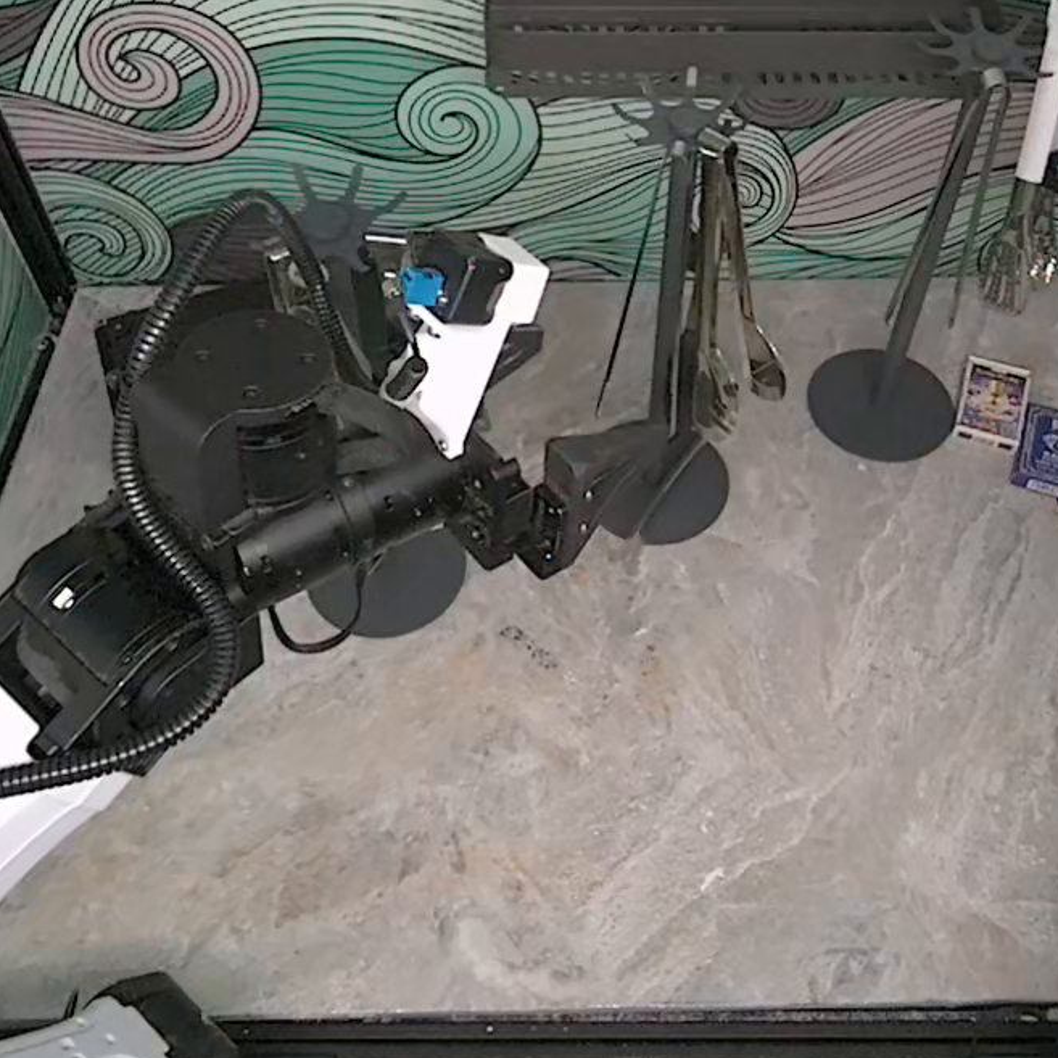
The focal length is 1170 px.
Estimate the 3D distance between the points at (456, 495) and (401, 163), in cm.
71.4
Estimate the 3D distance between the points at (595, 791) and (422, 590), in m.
0.230
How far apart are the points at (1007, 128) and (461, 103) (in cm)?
51.3
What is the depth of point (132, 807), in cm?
88.3
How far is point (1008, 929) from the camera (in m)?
0.829
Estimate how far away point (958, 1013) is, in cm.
81.5
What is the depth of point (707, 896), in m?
0.847
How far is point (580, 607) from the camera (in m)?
0.997
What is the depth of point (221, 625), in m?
0.431
